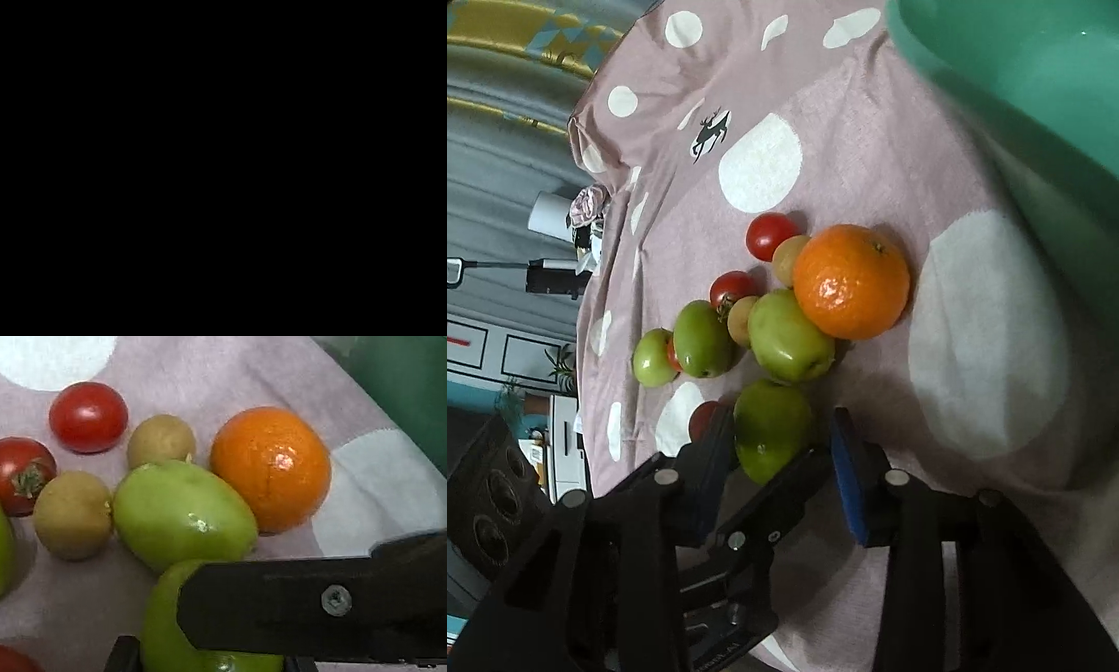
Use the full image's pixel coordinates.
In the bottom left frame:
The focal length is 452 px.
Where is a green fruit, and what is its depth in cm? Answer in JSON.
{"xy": [185, 517], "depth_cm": 12.2}
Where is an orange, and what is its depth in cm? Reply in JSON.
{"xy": [270, 467], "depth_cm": 13.4}
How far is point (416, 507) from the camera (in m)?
0.148
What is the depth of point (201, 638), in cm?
9.1
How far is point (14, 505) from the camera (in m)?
0.131
